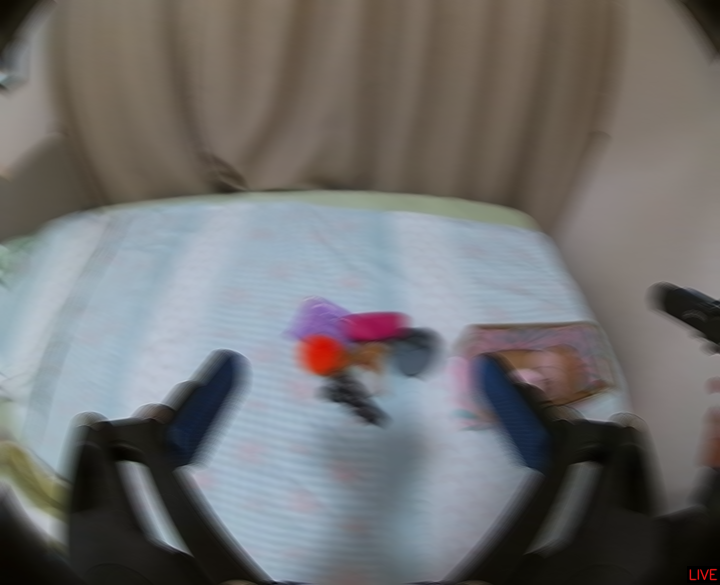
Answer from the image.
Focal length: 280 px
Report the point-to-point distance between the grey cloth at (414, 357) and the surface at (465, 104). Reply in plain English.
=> Approximately 712 mm.
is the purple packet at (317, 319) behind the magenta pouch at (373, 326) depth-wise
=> yes
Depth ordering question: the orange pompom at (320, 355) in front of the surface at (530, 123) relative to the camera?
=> yes
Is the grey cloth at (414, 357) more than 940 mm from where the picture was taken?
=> no
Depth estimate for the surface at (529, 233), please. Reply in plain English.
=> About 847 mm.
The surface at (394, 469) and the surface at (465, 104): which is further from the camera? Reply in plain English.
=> It would be the surface at (465, 104).
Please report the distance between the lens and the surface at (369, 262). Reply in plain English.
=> The depth is 691 mm.
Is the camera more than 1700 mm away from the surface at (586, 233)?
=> no
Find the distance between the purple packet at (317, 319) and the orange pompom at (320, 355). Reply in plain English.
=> They're about 118 mm apart.
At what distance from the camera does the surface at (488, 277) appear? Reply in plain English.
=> It's roughly 683 mm from the lens.
